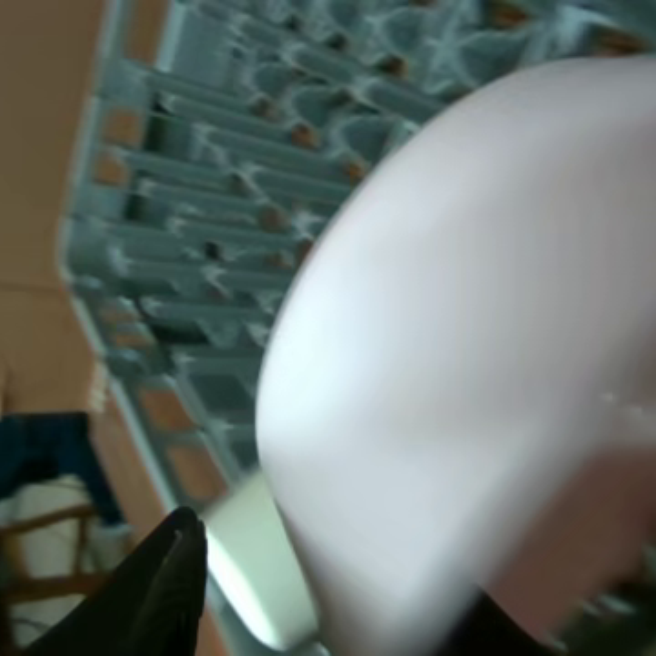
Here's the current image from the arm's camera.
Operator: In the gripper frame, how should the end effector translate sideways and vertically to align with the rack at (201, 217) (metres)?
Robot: left: 0.069, down: 0.047
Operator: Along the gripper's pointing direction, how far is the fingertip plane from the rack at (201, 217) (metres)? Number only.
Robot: 0.361
